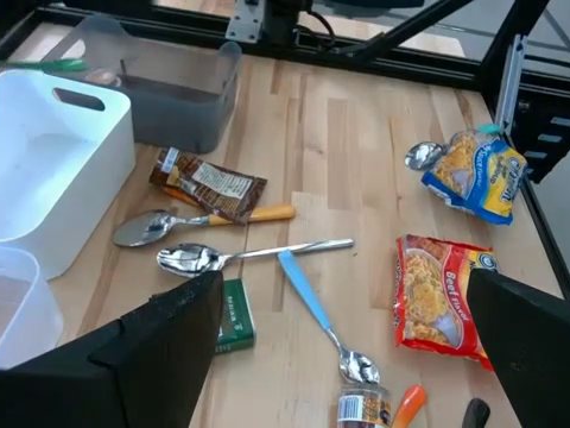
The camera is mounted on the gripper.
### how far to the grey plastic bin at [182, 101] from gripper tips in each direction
Roughly 0.159 meters left, 0.031 meters up and 0.354 meters forward.

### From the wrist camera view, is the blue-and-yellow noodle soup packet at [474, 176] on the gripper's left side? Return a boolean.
false

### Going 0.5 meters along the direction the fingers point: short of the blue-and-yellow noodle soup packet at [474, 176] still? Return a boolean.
false

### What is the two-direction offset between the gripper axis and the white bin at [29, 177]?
The alignment correction needed for the white bin at [29, 177] in the gripper frame is 0.319 meters left and 0.045 meters down.

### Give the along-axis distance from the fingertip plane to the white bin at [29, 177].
About 0.304 meters along the axis.

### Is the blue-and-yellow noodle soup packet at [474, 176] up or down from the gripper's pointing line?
For pointing at the blue-and-yellow noodle soup packet at [474, 176], the required vertical shift in the gripper's own frame is down.

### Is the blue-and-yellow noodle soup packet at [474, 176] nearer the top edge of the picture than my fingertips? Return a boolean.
True.

